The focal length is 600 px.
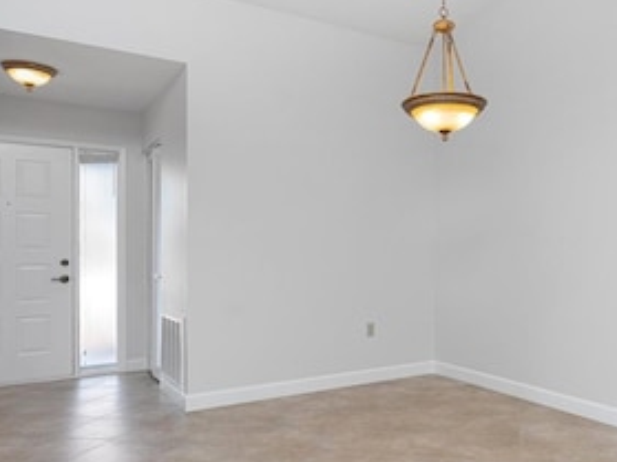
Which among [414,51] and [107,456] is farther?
[414,51]

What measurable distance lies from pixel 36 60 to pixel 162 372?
2.57m

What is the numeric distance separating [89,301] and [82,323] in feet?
0.86

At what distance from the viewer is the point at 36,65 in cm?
477

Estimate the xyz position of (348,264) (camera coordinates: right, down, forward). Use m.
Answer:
(0.38, 0.29, 5.16)

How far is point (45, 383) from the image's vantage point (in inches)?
233

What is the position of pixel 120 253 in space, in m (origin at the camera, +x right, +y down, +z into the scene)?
(-1.70, 0.22, 6.28)

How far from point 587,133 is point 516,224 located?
37.1 inches

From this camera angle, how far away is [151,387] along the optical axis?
5462mm

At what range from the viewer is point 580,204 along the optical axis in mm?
3864

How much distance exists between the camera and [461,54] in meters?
5.25

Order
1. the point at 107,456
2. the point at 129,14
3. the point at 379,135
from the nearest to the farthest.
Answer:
the point at 107,456 → the point at 129,14 → the point at 379,135

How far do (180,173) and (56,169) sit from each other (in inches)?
72.1

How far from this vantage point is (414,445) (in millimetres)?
3498

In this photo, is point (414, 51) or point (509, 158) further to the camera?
point (414, 51)

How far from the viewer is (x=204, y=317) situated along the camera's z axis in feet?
15.3

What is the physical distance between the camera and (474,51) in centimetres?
506

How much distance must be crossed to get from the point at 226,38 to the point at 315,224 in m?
1.55

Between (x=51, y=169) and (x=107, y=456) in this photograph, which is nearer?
(x=107, y=456)

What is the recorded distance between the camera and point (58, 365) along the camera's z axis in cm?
609

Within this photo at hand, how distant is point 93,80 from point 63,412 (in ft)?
8.37

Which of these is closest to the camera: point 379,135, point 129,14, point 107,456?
point 107,456

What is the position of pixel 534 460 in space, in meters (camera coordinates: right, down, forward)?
(1.25, 1.27, 3.09)
